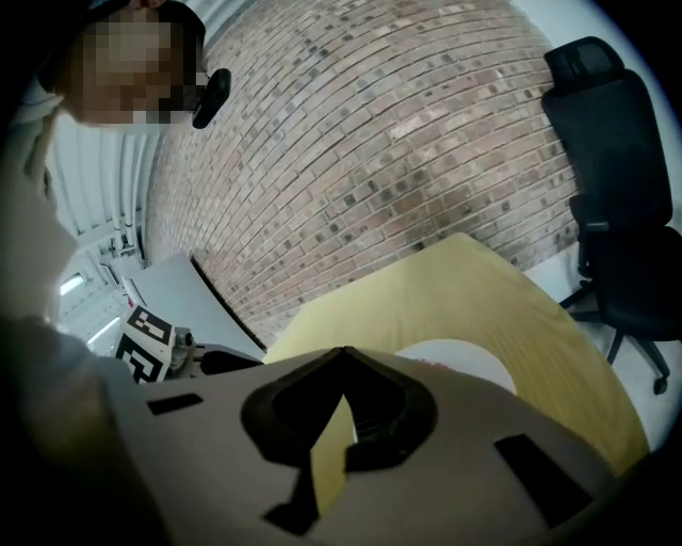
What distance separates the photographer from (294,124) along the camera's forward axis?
20.25 inches

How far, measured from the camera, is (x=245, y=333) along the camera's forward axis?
4.118 feet

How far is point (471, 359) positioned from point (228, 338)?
5.054 feet

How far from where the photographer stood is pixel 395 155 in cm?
48.7

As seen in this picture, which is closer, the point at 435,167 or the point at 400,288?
the point at 400,288

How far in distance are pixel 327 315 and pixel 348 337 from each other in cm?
15.0

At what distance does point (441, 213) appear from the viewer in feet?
1.73

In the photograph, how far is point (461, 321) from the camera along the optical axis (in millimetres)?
175

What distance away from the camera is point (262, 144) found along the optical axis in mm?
581

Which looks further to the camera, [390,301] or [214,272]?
[214,272]

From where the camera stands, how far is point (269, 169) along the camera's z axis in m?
0.63

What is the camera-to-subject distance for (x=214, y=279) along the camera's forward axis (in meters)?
1.15

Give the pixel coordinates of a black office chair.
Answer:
(612, 214)

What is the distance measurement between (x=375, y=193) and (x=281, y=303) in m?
0.85

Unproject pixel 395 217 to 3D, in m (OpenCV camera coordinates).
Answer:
(0.204, -0.190, 0.585)

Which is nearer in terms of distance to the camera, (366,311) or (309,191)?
(366,311)

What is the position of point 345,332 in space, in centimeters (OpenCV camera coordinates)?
(0.7, 13.5, 31.7)

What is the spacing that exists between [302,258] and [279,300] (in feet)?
1.25
